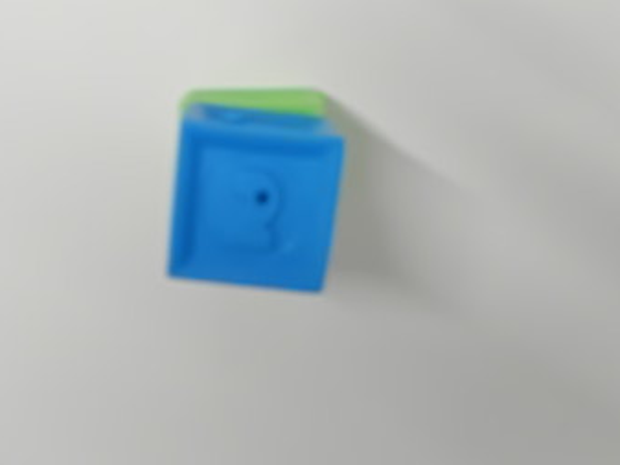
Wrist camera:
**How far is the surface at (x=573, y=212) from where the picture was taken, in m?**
0.418 m.

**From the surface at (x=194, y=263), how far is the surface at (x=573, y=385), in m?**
0.215 m.

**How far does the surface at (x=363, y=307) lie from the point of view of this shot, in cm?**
42.3 cm.

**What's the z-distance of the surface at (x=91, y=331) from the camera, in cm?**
41.8 cm.

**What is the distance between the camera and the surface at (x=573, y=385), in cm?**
43.7 cm.

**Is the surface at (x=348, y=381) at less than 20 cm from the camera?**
No.

